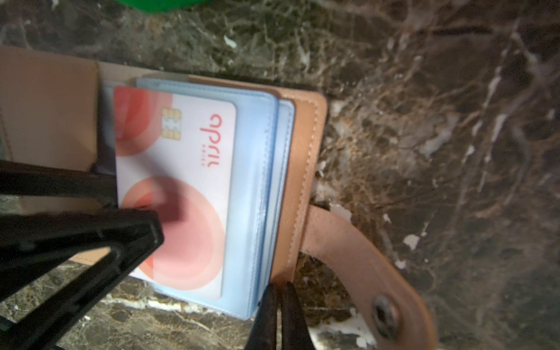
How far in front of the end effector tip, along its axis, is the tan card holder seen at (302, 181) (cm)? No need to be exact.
1 cm
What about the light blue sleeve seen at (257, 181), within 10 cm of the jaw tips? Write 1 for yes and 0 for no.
1
